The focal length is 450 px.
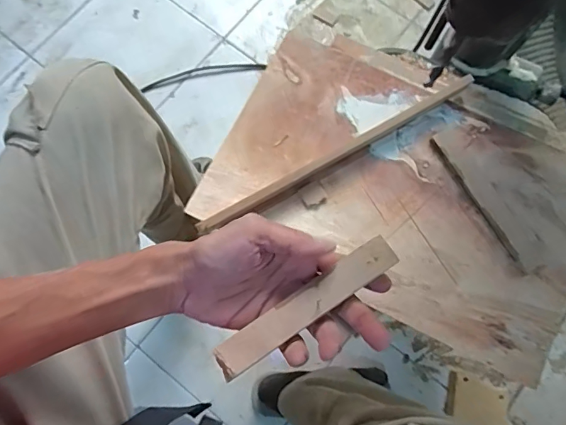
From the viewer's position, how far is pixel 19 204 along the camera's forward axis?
363mm

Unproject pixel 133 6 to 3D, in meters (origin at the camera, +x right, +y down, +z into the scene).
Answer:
(-0.333, -0.457, 0.990)

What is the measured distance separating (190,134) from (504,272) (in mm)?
682

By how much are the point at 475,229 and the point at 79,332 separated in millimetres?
381

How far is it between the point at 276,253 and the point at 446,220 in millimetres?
239

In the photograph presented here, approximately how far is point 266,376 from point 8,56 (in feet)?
2.829

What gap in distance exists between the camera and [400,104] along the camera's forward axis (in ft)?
1.629

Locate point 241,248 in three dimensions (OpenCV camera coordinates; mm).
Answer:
(-27, 23, 291)

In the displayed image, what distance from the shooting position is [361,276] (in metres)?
0.313

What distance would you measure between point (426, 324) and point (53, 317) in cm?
33.1

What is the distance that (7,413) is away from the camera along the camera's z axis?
13.08 inches

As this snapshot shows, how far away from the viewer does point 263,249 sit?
300 mm

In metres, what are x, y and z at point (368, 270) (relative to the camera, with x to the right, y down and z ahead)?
(0.060, 0.041, 0.314)

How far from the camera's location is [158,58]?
0.963 meters

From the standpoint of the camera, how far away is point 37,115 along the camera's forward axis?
0.373 metres

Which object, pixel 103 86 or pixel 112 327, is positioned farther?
pixel 103 86

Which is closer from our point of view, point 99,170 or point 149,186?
point 99,170

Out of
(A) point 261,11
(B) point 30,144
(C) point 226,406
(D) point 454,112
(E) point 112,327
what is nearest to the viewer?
(E) point 112,327

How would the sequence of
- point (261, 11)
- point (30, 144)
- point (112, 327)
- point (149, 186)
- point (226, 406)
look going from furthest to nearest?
point (261, 11)
point (226, 406)
point (149, 186)
point (30, 144)
point (112, 327)

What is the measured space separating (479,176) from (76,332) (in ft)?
1.339

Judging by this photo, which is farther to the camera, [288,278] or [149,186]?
[149,186]

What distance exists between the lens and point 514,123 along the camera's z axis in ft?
1.658

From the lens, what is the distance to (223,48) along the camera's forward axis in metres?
0.978
